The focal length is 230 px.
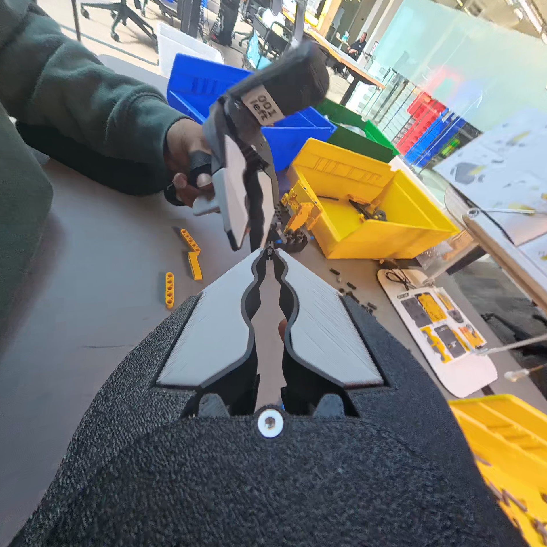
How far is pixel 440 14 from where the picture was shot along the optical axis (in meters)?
3.766

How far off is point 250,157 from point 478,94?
505.2cm

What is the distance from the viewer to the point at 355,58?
452.4 centimetres

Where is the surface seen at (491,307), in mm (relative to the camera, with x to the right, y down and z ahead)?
(2031, 316, 2165)

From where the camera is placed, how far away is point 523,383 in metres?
0.423

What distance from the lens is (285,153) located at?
0.466 m

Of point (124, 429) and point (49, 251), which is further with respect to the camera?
point (49, 251)

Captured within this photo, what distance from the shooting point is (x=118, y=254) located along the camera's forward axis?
0.249 metres

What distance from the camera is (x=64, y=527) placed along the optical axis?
0.038 m

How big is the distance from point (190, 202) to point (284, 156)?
29.4 cm

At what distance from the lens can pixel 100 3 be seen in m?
2.428

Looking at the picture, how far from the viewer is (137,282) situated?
24.0 cm

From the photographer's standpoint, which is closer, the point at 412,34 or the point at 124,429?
the point at 124,429

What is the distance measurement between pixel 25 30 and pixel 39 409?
350mm

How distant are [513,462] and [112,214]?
54.8cm

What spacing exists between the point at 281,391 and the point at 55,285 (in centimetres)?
23.2

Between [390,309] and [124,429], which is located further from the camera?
[390,309]

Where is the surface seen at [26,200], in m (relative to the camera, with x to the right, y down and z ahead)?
(-0.217, -0.064, 0.203)

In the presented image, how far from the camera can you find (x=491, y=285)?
248.6 cm

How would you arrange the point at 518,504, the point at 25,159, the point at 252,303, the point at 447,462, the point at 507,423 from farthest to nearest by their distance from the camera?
1. the point at 518,504
2. the point at 507,423
3. the point at 25,159
4. the point at 252,303
5. the point at 447,462

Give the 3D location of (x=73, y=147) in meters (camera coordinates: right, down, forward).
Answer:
(-0.241, -0.151, 0.278)

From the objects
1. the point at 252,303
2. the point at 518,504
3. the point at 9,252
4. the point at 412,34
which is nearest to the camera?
the point at 252,303

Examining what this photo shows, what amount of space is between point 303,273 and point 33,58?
35.4 cm
